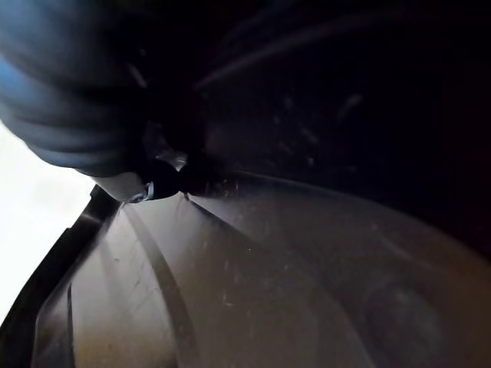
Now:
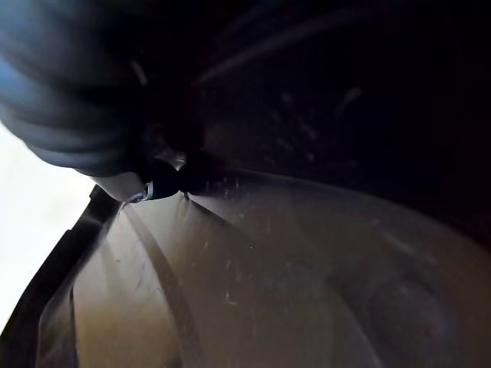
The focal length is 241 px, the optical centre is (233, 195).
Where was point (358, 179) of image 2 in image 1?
moved
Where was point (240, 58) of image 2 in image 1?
moved
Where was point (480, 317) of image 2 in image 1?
on the gripper
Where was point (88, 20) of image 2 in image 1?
on the gripper
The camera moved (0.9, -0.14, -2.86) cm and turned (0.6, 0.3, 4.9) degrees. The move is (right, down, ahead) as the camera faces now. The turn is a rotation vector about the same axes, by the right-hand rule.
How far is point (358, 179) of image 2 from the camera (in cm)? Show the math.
Same point in image 1: it moved, so can't triangulate
Depth by eye ≈ 7.2 cm
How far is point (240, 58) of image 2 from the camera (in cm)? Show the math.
Same point in image 1: it moved, so can't triangulate
Depth by eye ≈ 7.0 cm
